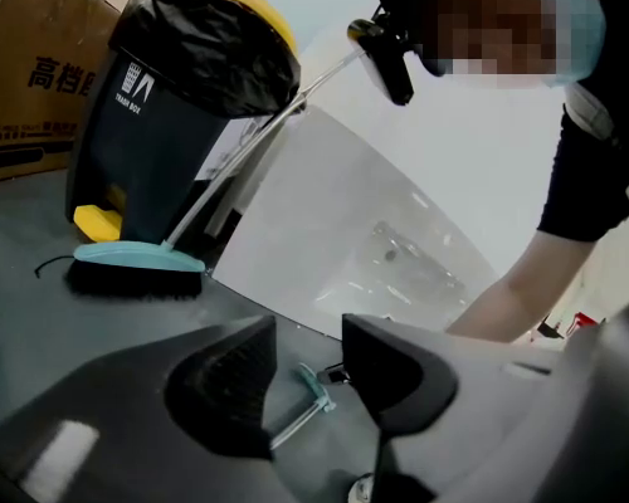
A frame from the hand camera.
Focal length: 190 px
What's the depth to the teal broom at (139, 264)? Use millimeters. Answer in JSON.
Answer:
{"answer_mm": 275}
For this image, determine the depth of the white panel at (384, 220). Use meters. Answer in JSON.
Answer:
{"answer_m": 0.430}
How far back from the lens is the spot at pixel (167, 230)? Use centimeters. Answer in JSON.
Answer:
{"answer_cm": 30.7}
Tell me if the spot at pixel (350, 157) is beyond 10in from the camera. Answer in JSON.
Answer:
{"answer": true}
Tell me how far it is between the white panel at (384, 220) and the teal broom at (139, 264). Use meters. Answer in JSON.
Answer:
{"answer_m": 0.520}
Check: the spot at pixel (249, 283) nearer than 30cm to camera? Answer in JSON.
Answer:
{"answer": false}
